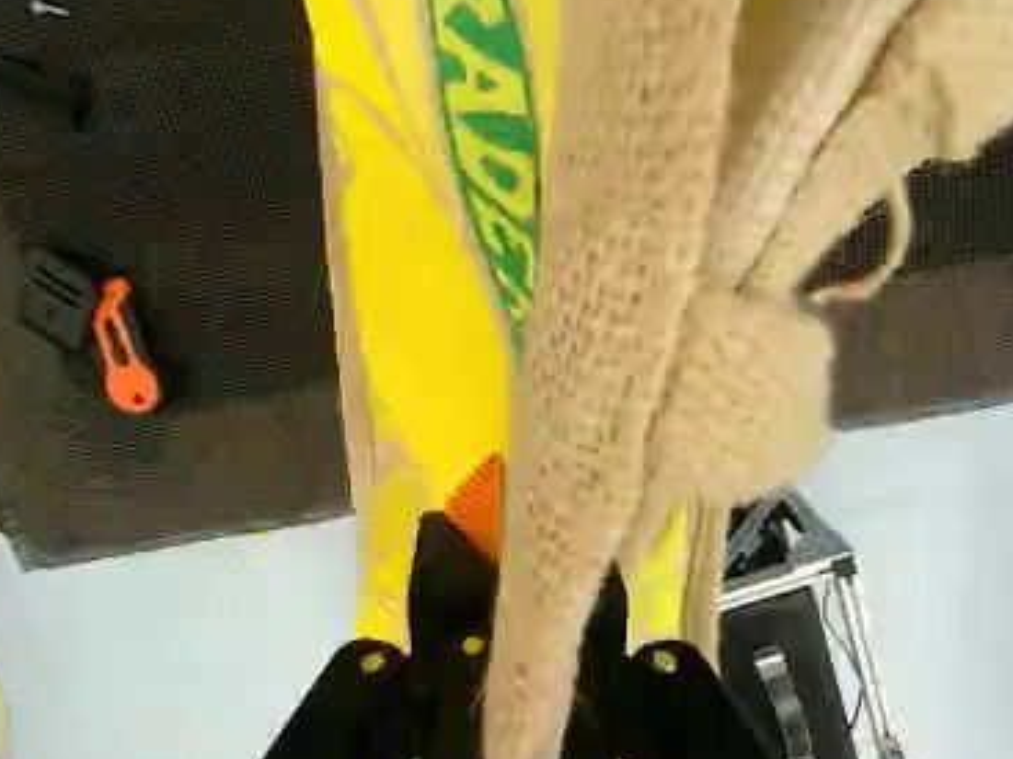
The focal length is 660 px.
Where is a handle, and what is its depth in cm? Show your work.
Location: (131, 379)
Endpoints: (102, 284), (140, 411)
Size in pixels = √((140 − 102)² + (411 − 284)²) = 133 px
Actual size ≈ 9.8 cm
Depth = focal length × actual size ÷ size in pixels = 660 × 9.8 ÷ 133 = 48.6 cm
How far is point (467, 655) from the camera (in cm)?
12.2
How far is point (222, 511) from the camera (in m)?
0.557
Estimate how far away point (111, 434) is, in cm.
53.2
